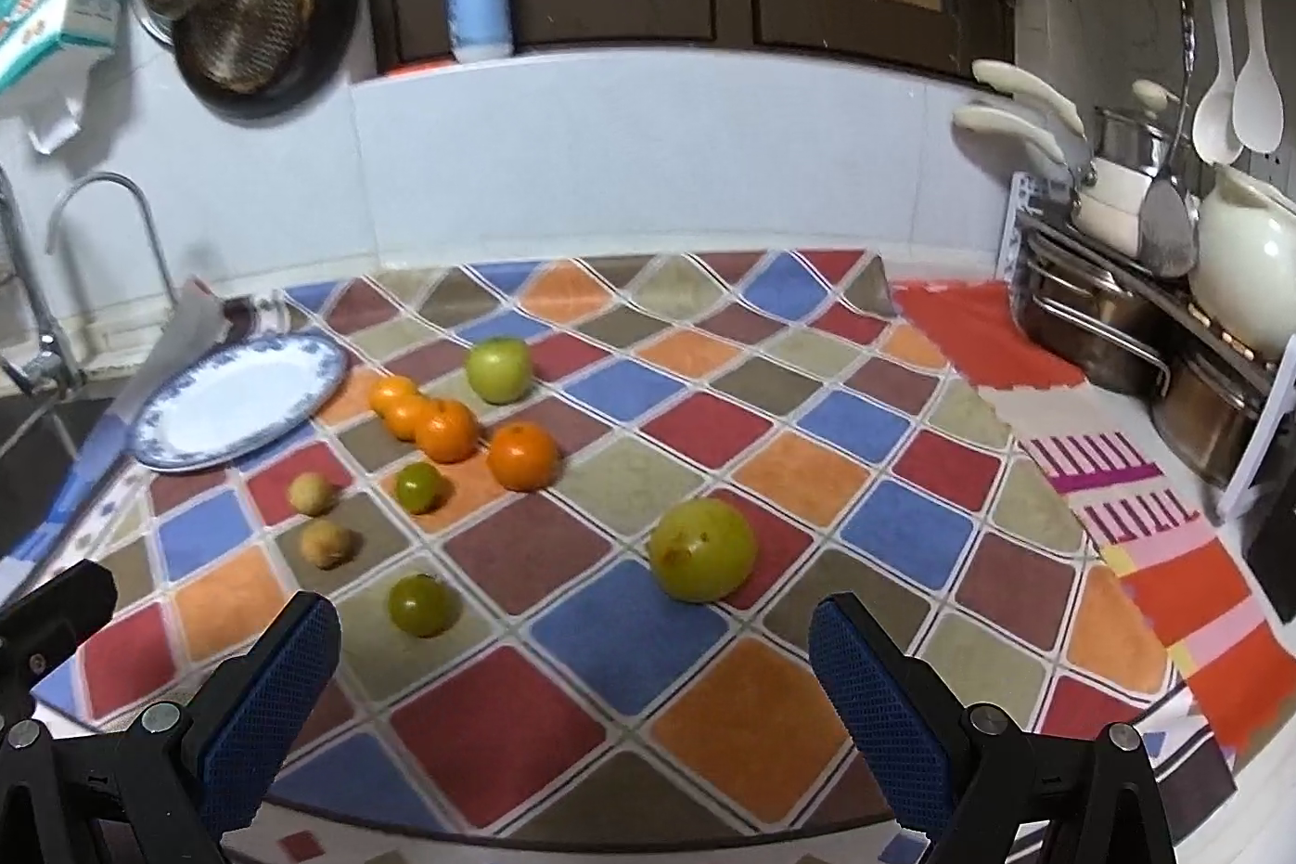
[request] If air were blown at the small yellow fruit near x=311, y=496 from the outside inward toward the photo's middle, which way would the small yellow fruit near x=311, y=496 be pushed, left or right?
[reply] right
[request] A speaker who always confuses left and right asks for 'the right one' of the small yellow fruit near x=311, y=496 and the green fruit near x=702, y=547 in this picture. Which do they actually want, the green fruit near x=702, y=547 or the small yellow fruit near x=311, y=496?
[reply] the small yellow fruit
